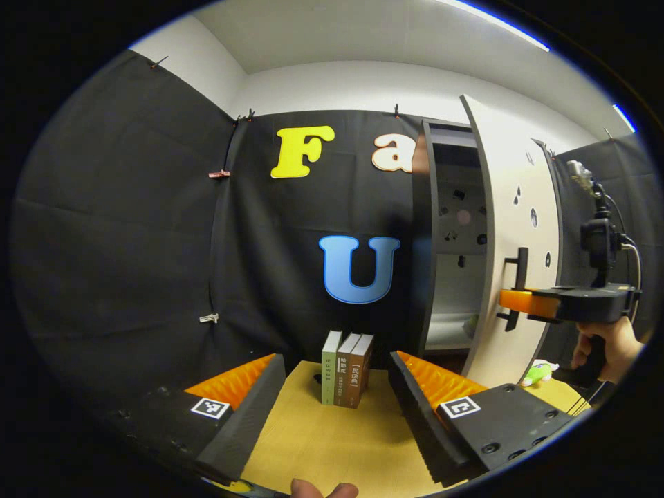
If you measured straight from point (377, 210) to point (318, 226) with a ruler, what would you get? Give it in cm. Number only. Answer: 25.7
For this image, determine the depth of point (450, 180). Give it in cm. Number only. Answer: 72.6
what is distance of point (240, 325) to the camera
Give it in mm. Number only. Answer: 905
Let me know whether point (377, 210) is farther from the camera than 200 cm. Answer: nope
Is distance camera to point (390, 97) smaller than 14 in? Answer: nope
